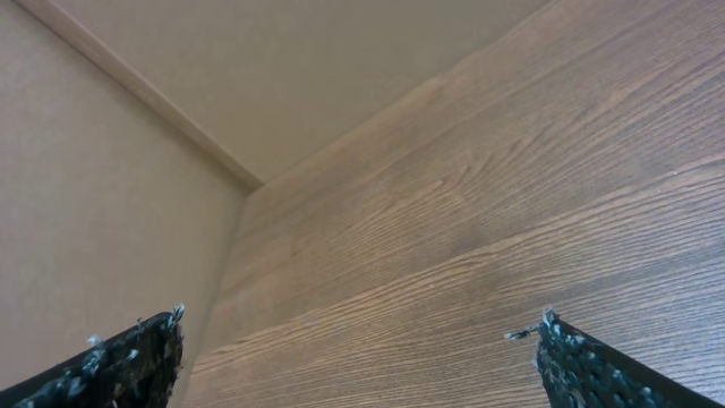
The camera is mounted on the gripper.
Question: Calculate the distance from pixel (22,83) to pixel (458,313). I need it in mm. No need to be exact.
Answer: 721 mm

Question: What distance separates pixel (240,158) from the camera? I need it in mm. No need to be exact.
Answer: 799 mm

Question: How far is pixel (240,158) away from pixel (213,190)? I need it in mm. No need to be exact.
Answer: 93 mm

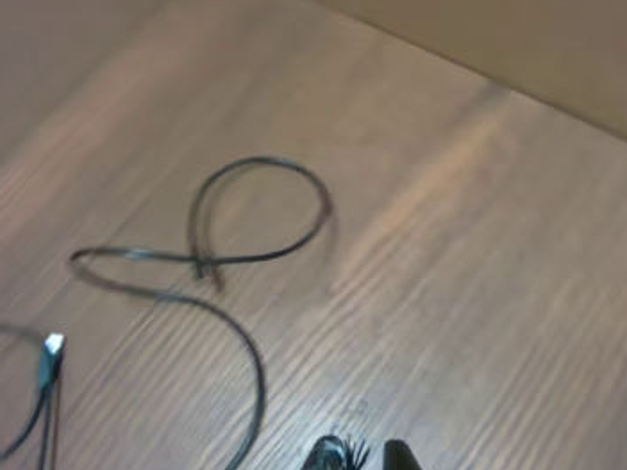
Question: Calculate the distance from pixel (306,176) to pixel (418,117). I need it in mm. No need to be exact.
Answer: 121 mm

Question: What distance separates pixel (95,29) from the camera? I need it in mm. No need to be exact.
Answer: 650 mm

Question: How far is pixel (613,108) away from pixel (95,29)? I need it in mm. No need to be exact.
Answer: 529 mm

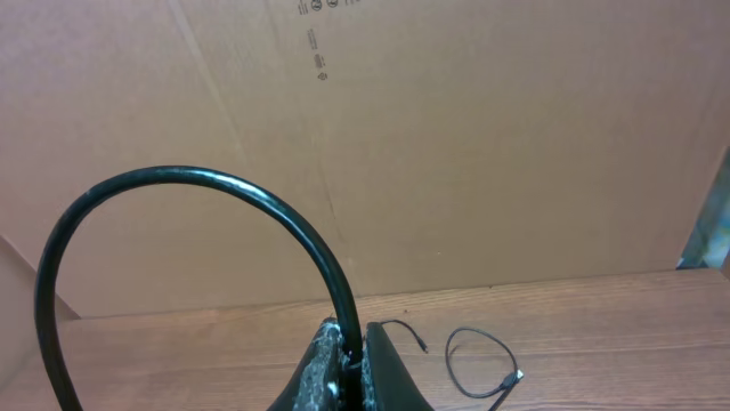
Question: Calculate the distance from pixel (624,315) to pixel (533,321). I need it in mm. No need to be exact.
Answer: 165 mm

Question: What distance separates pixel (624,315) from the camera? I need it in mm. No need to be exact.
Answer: 698 mm

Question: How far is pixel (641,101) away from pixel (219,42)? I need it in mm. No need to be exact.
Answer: 662 mm

